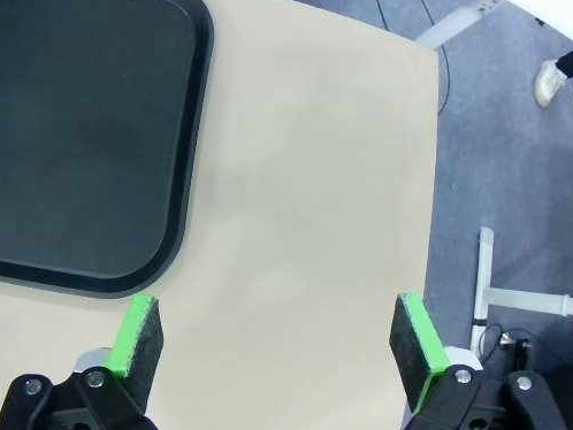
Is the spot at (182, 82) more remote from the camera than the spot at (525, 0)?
No.
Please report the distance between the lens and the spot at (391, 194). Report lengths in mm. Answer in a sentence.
It's roughly 369 mm from the lens.
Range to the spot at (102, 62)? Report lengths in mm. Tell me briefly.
About 301 mm.
